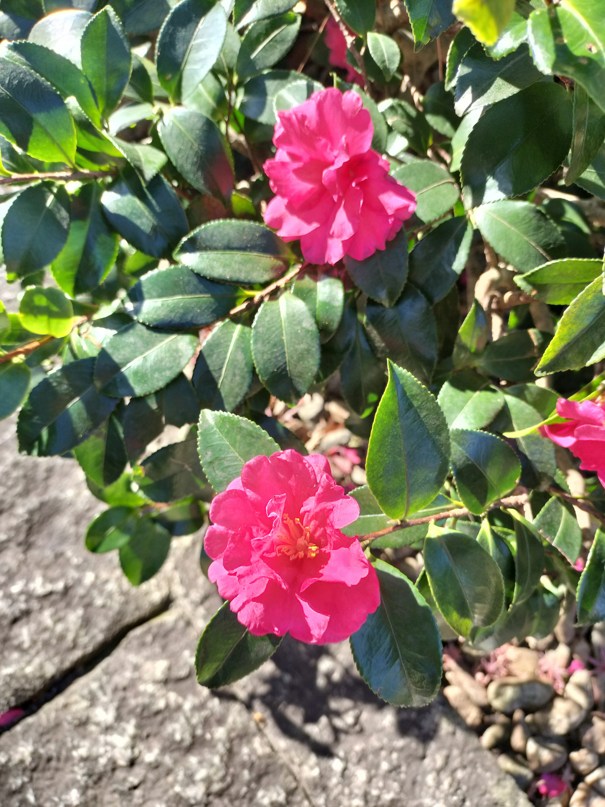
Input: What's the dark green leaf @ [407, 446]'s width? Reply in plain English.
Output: About 2.8 cm across.
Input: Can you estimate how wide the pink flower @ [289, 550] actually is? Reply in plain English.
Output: About 6.5 cm, judging by the image.
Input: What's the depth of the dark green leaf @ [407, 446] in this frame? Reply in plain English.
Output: 26.4 cm, roughly.
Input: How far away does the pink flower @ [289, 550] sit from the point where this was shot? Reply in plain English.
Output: The pink flower @ [289, 550] sits about 24.9 cm away.
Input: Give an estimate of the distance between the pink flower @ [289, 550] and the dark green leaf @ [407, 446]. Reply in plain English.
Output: That's roughly 5.5 cm.
